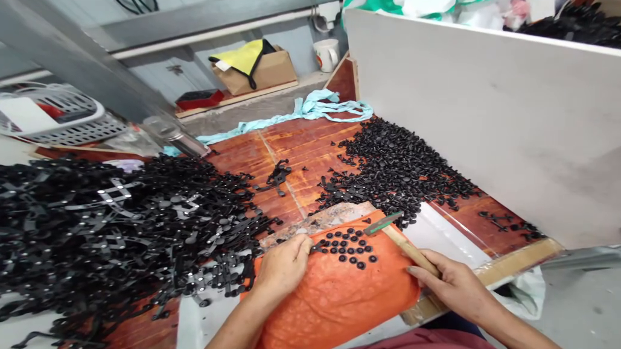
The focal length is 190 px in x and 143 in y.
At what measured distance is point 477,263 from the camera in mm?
270

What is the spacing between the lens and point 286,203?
1.584 feet

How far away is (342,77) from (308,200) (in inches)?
21.53

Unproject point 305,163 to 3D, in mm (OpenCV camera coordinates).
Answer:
(-10, -41, 562)

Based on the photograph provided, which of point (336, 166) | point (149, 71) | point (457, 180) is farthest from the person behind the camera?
point (149, 71)

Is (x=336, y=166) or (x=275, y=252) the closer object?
(x=275, y=252)

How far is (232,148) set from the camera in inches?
27.89

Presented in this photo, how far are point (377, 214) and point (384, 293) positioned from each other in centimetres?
17.5

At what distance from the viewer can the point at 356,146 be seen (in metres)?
0.549

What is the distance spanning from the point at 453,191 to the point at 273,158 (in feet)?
1.642

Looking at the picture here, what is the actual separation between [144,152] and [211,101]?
0.304 metres

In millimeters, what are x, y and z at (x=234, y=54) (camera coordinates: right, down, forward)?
(-193, -421, 585)

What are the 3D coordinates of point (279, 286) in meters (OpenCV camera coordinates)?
(-0.043, 0.207, 0.256)

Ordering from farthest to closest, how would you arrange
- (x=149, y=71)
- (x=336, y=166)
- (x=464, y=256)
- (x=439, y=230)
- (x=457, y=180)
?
1. (x=149, y=71)
2. (x=336, y=166)
3. (x=457, y=180)
4. (x=439, y=230)
5. (x=464, y=256)

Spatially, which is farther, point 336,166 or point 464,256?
point 336,166

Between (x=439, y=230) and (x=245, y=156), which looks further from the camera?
(x=245, y=156)

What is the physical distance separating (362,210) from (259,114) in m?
0.571

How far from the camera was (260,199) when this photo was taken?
0.515 m

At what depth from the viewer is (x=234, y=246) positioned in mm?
399

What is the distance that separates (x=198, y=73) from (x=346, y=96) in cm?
47.4

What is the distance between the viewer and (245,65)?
0.601 meters

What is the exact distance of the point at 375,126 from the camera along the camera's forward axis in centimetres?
58.1

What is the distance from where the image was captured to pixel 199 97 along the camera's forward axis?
0.653 m
